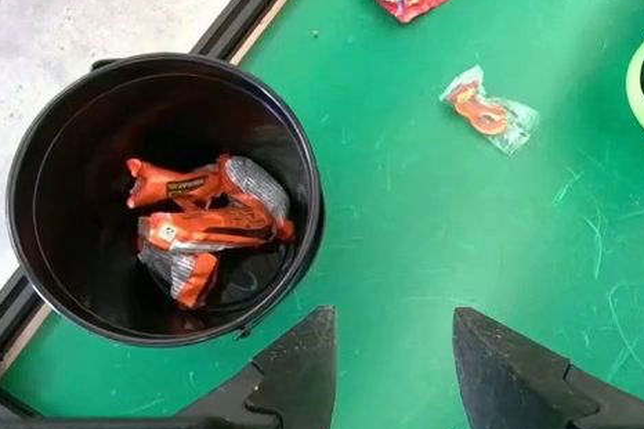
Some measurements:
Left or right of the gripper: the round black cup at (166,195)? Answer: left
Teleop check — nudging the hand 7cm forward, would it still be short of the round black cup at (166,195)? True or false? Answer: True
